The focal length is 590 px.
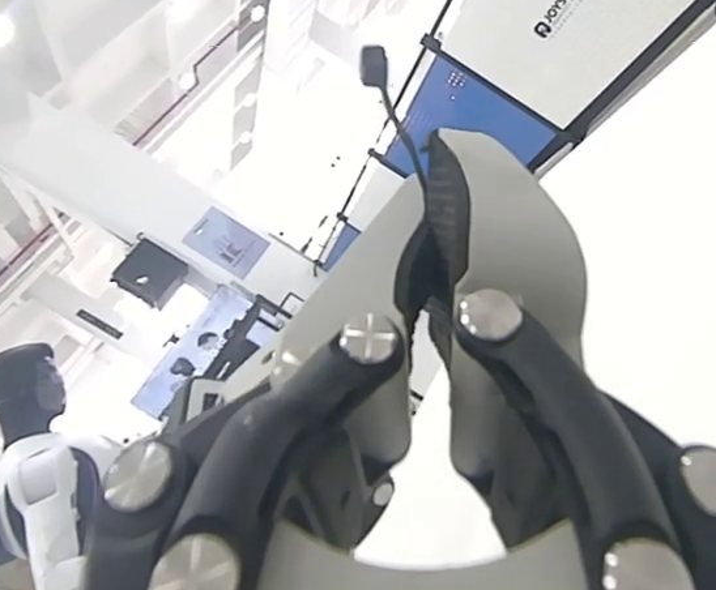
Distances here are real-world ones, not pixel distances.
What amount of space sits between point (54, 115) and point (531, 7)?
3.298 meters

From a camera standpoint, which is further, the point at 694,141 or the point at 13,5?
the point at 13,5

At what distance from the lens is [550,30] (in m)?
2.326

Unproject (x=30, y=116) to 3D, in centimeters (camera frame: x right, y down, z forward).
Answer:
(-208.8, -121.6, 412.4)

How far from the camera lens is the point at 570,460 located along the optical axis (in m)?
0.072

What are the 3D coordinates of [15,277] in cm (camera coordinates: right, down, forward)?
(-265.9, -23.6, 536.0)

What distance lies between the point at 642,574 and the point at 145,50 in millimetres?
5543

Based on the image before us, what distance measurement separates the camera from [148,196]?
13.840ft

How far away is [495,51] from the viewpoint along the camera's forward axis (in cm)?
255.2

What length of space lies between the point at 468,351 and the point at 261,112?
5.985 metres

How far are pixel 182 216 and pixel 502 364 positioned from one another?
4.348 metres

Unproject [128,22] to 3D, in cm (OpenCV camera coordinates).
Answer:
(-174.3, -213.1, 456.8)

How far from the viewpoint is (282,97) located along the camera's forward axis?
5.689 meters

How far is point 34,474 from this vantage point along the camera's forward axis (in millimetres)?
1437

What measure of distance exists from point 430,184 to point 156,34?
547.6cm

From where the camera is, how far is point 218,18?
5.198 m

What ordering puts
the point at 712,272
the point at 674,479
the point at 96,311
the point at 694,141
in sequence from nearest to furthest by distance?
the point at 674,479
the point at 712,272
the point at 694,141
the point at 96,311

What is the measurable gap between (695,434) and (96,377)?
5474 mm

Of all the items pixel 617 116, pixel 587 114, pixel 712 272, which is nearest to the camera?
pixel 712 272

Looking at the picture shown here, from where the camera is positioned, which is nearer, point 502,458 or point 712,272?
point 502,458

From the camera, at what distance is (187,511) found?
7.6 cm

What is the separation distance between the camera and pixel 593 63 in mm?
2371

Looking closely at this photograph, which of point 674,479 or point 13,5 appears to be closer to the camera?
point 674,479
